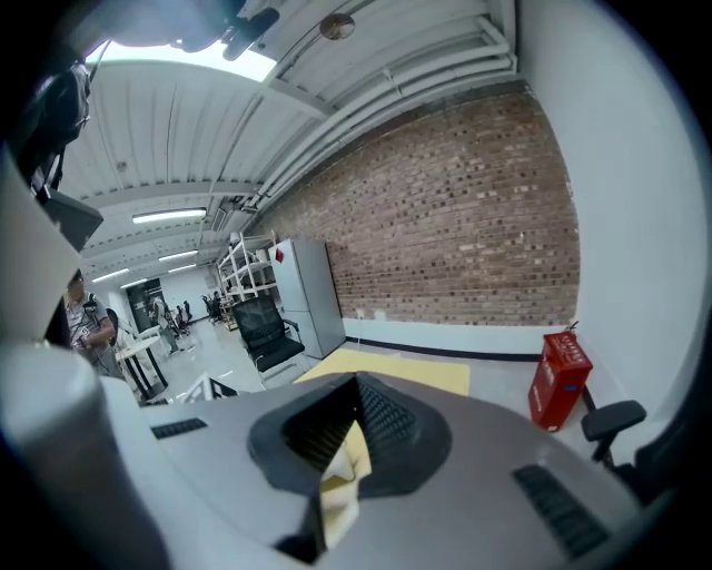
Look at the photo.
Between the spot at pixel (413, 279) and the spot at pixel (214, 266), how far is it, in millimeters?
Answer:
The Euclidean distance from the spot at pixel (214, 266) to the spot at pixel (413, 279) measures 6237 mm.
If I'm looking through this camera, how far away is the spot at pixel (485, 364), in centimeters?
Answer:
The range from the camera to the spot at pixel (485, 364) is 126.5 cm.
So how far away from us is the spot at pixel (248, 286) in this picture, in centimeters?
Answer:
The distance between the lens and the spot at pixel (248, 286) is 331.3 cm.
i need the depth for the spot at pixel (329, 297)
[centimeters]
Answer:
The camera is separated from the spot at pixel (329, 297) by 208.3 cm.
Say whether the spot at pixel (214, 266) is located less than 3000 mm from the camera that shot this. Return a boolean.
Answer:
false
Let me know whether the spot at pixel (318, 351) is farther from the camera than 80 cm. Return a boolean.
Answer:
true
